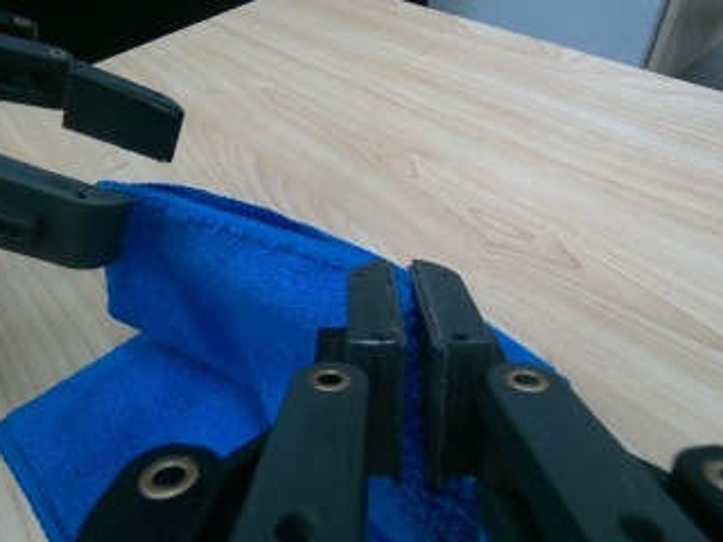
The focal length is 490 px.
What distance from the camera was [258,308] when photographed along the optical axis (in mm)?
117

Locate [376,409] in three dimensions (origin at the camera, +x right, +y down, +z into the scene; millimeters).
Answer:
(2, 21, 75)

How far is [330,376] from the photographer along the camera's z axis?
6.9cm

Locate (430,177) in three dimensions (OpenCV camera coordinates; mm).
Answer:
(38, -52, 273)

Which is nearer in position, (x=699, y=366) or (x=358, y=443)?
(x=358, y=443)

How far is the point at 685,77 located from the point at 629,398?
1.598 meters

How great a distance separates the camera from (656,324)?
197 millimetres

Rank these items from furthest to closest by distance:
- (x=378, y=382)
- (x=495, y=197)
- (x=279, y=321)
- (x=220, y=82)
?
(x=220, y=82)
(x=495, y=197)
(x=279, y=321)
(x=378, y=382)

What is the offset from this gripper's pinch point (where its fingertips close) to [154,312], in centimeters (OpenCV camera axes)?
(-7.9, 0.8, 5.5)

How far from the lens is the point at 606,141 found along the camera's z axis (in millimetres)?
281

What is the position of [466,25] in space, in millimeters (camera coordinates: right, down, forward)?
(86, -202, 403)

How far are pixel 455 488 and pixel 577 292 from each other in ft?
0.504

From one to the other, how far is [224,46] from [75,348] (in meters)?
0.305

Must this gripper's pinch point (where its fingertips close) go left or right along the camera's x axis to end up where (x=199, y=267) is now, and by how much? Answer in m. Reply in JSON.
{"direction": "left", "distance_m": 0.052}

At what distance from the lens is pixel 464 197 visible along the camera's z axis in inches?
10.19

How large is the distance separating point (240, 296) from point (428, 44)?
33.3 cm

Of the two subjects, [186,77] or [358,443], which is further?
[186,77]

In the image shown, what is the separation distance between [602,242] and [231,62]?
31.4 centimetres

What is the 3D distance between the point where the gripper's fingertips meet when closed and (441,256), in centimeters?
12.5

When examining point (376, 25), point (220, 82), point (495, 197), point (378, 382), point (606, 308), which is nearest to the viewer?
point (378, 382)

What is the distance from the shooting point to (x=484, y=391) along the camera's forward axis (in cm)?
6.9

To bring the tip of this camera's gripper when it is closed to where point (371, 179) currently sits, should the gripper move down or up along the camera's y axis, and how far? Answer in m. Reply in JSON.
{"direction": "up", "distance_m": 0.058}

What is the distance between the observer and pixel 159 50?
424 mm

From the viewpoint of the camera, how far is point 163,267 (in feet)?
0.496

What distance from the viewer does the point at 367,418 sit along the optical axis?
0.202 feet

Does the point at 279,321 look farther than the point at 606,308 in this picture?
No

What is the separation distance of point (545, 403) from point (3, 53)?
191 mm
